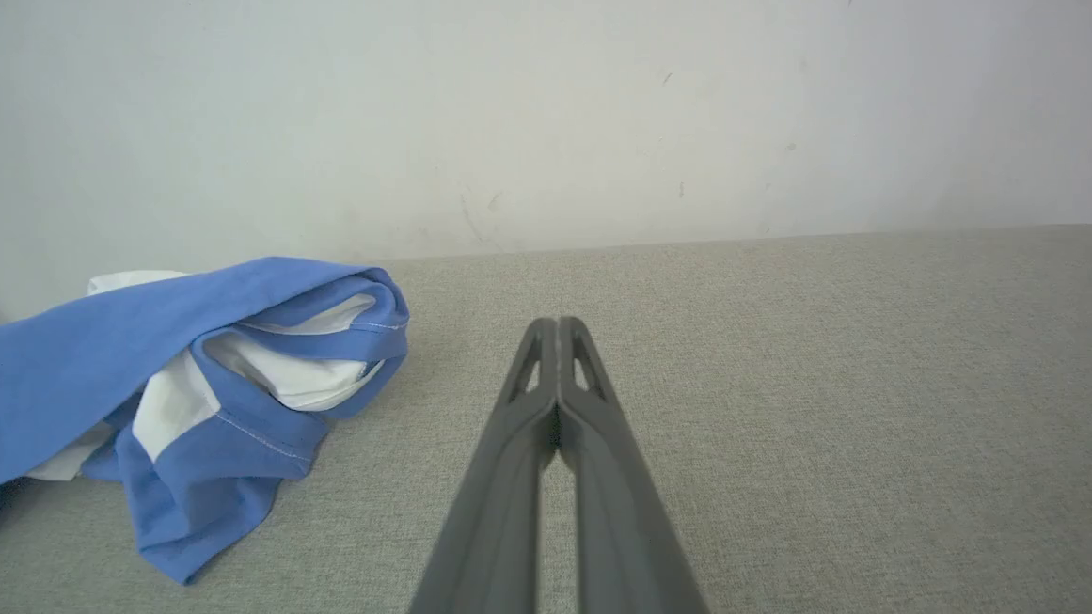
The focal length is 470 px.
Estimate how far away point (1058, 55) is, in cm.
48.6
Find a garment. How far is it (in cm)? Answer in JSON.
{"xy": [167, 385], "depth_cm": 21.5}
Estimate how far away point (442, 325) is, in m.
0.34
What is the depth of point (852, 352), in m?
0.29
